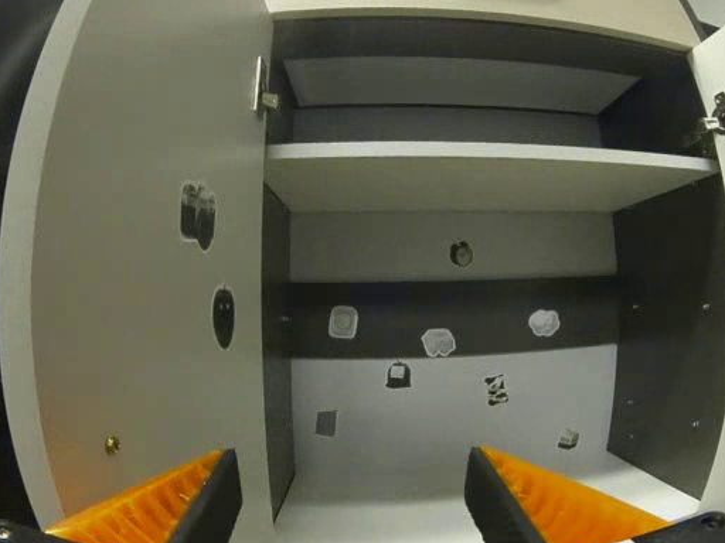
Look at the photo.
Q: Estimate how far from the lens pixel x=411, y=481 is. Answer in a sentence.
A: The z-distance from the camera to pixel x=411, y=481 is 569 mm.
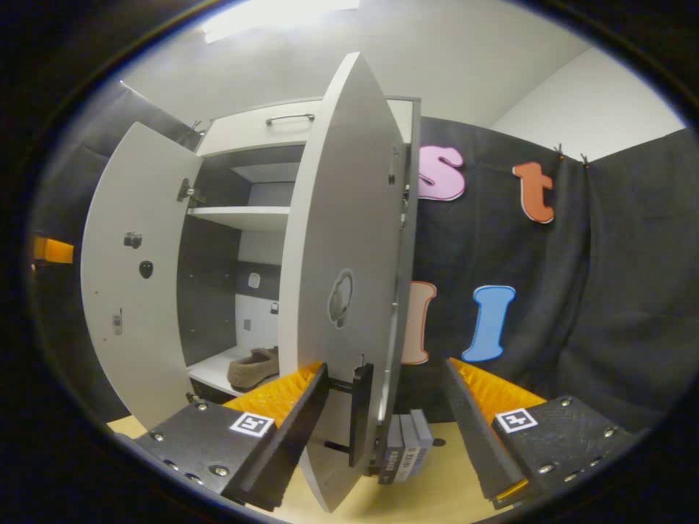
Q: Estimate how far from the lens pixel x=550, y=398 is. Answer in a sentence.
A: The z-distance from the camera to pixel x=550, y=398 is 540 mm.
